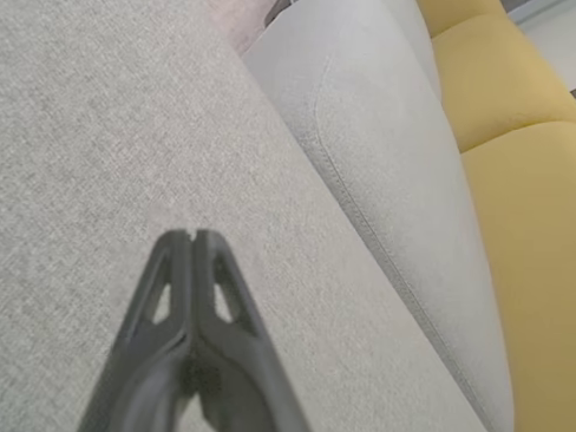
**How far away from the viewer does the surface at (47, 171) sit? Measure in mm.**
about 167 mm

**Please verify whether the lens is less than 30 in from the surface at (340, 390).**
yes

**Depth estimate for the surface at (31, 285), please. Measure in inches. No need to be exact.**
about 6 in

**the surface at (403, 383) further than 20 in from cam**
no

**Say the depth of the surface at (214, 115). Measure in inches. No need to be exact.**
about 11 in

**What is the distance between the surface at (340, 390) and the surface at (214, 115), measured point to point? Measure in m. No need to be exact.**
about 0.15 m

